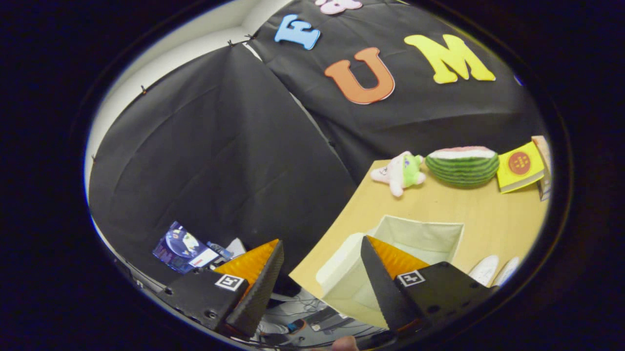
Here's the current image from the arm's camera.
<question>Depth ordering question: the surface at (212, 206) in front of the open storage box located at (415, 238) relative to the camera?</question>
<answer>No.</answer>
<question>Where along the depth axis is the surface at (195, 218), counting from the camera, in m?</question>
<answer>0.697 m.</answer>
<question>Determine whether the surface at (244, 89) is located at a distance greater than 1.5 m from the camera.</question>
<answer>No.</answer>
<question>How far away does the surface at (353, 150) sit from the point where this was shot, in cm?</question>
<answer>88.7 cm.</answer>
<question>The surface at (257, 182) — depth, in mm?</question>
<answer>818 mm.</answer>
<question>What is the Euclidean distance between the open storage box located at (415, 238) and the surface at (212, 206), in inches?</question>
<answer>37.2 in.</answer>
